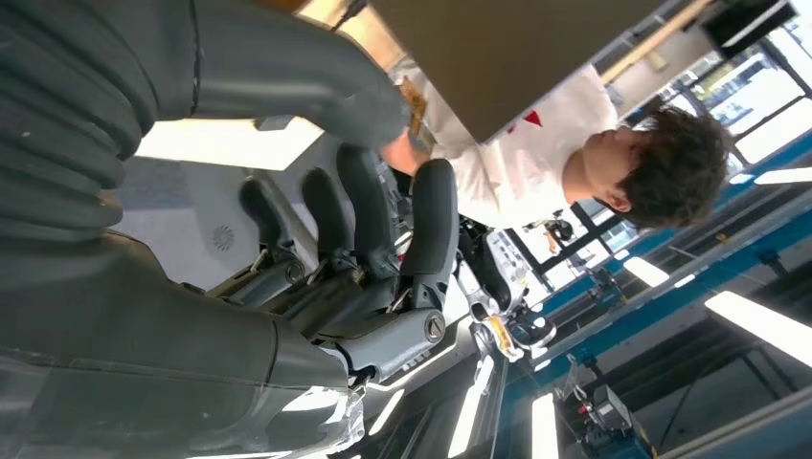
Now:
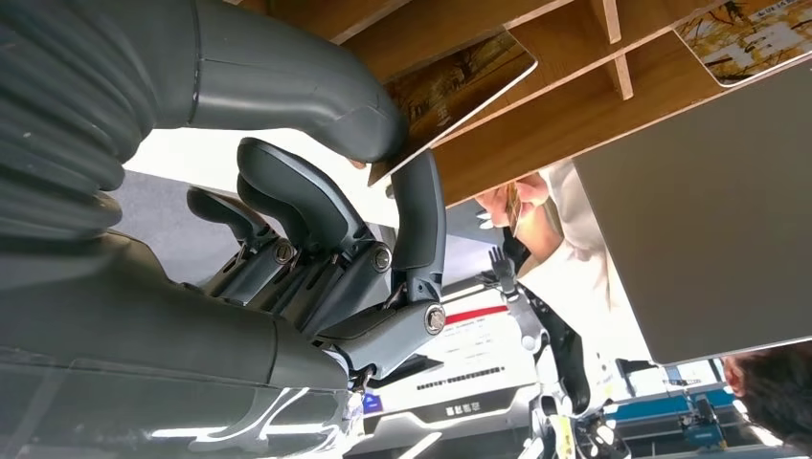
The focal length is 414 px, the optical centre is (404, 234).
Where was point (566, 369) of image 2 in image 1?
[484, 277]
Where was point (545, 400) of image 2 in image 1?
[474, 307]
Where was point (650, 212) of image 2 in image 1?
[449, 43]
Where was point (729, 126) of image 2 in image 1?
out of view
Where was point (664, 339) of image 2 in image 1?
[479, 125]
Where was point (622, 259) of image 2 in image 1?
[439, 84]
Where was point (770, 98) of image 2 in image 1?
out of view
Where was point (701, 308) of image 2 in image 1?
[496, 94]
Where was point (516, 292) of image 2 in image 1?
hidden
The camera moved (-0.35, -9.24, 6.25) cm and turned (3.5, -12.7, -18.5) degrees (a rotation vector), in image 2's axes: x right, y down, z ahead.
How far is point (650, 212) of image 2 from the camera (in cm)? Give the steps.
Same point in image 1: (449, 43)
Lens distortion: small
Without the rotation = (449, 43) rotated by (-3.5, 12.7, 18.5) degrees = (600, 101)
Disparity in y = 101 − 212 = -111 px
Pixels from centre = 101 − 234 = -133 px
Depth = (focal length × move down − pixels from centre × move ahead) ÷ disparity = (414 × (-9.24) − (-133) × 6.25) ÷ (-111) = (-3825.36 − (-831.25)) ÷ (-111) = -2994.11 ÷ (-111) = 27.0 cm
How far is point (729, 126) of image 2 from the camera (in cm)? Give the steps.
Same point in image 1: out of view, so can't triangulate
Depth ≈ 26.0 cm
